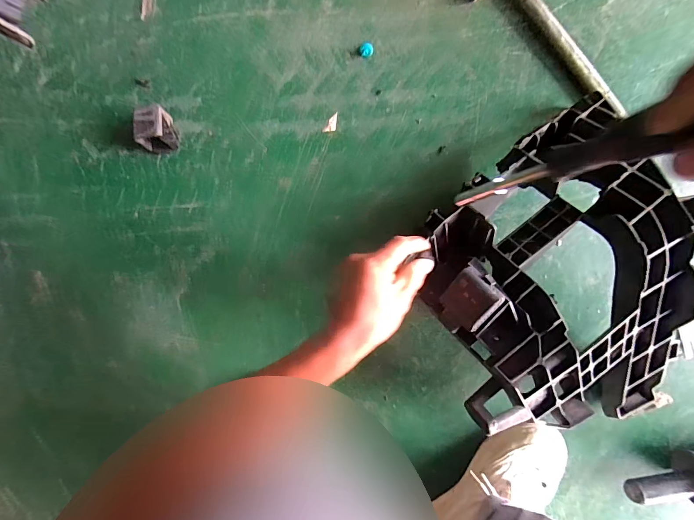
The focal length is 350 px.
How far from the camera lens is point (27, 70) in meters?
0.486

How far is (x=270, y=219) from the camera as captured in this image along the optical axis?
0.496 meters

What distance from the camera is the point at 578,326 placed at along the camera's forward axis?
1.610 ft

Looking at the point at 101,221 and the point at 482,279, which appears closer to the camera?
the point at 482,279

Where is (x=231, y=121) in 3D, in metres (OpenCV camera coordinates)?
(-0.162, -0.194, 0.485)

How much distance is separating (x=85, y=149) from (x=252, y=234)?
10.45 inches

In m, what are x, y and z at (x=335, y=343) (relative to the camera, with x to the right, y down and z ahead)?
(-0.010, 0.077, 0.317)

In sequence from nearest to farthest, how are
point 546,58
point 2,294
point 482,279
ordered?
point 482,279 → point 546,58 → point 2,294

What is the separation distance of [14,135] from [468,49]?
652 millimetres

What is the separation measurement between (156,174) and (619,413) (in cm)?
70.5

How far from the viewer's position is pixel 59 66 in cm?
48.3

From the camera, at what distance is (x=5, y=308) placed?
20.36 inches

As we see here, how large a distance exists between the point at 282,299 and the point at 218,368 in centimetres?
14.1

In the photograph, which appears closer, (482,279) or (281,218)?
(482,279)

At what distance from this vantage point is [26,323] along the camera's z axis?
52.1 cm

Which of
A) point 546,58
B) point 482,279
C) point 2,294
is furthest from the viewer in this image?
point 2,294

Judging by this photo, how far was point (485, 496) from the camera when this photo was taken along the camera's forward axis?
0.439m

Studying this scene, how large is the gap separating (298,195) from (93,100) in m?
0.315

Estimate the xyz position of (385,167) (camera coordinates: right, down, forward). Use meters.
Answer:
(0.054, -0.131, 0.488)

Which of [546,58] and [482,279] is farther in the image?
[546,58]

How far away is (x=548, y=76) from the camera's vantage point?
46.7cm

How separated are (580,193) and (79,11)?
73.4 centimetres

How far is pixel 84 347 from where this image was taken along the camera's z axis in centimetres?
51.8
